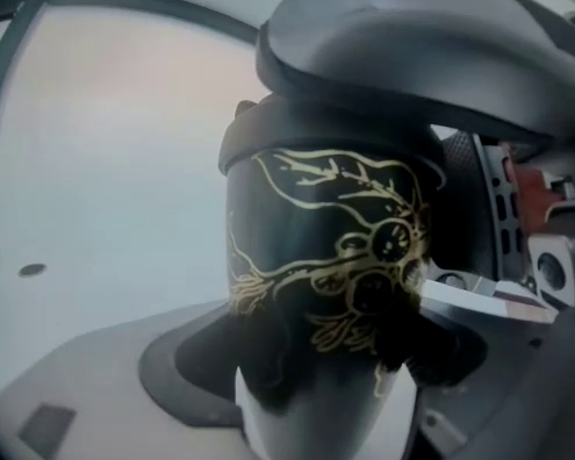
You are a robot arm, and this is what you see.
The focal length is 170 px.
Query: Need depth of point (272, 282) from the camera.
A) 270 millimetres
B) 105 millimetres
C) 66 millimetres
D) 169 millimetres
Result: C
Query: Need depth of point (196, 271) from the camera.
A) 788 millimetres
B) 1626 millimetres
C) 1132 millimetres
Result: A
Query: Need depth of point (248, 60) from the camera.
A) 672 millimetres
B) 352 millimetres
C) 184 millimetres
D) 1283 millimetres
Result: A
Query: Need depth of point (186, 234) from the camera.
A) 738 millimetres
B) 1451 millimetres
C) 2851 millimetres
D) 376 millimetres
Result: A
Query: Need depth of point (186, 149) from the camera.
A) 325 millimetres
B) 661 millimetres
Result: B
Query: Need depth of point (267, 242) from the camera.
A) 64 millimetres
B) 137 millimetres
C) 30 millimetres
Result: A
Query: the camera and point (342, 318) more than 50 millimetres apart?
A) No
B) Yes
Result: B
